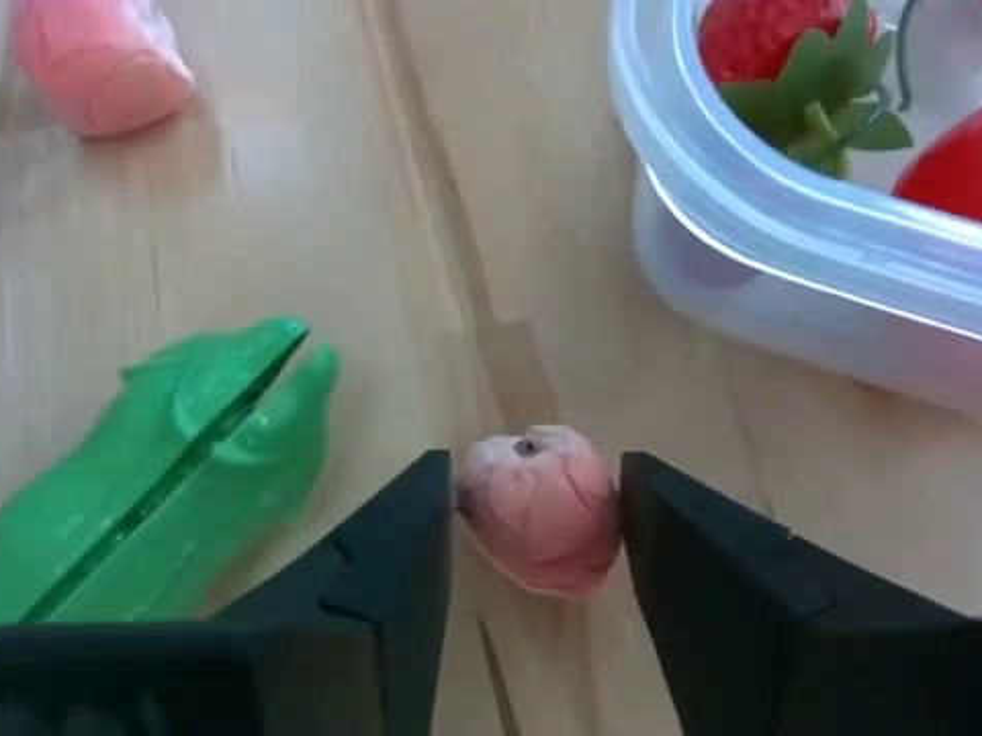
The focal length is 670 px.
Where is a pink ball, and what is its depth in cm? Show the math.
Pixel: (537, 489)
Opposite edges: (538, 426), (538, 591)
Span in the image = 591 − 426 = 165 px
Real span ≈ 2.5 cm
Distance = focal length × real span ÷ span in the image = 670 × 2.5 ÷ 165 = 10.2 cm
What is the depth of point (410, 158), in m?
0.141
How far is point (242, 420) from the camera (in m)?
0.097
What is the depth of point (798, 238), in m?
0.079
